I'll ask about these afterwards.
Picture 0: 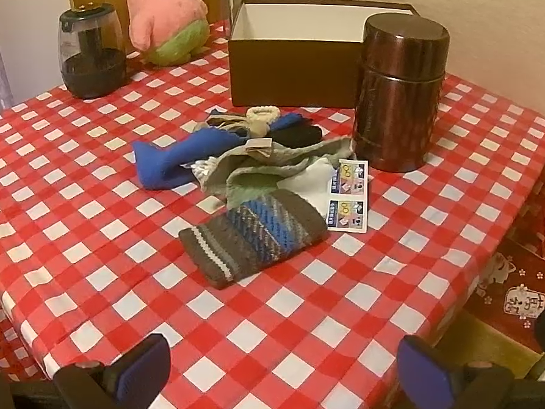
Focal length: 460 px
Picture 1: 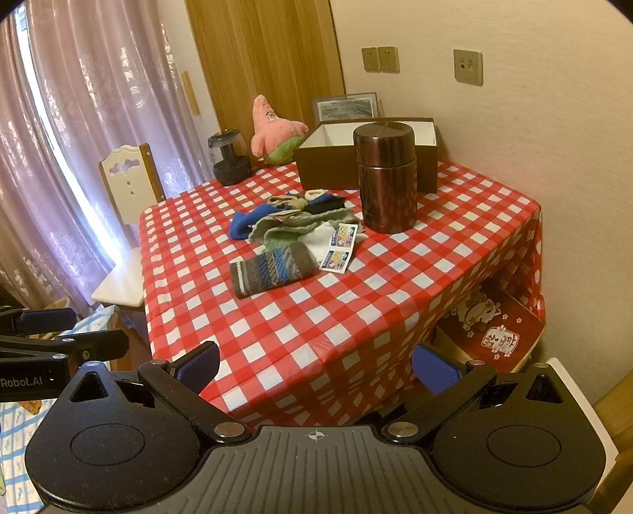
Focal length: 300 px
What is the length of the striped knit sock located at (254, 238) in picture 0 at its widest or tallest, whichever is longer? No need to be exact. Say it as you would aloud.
Fifteen centimetres.
